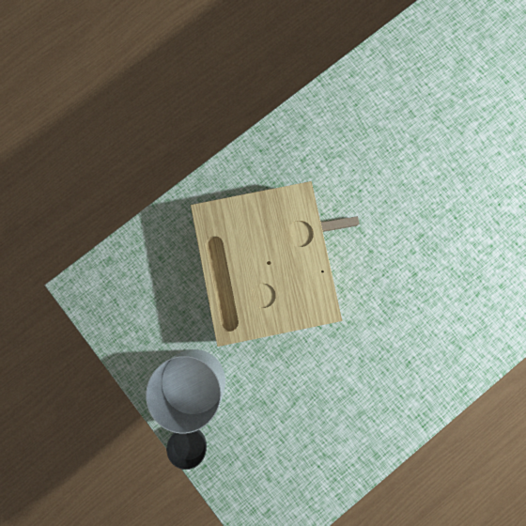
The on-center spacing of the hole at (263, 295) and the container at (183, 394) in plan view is 182 millimetres.
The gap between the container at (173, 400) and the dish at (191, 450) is 12 millimetres.
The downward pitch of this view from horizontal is 85°.
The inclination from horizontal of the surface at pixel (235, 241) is 0°.
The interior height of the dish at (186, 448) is 20 millimetres.
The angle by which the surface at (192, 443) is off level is 0°.
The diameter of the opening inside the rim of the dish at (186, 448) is 59 millimetres.
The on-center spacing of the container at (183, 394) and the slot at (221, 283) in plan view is 168 millimetres.
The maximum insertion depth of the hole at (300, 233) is 5 millimetres.
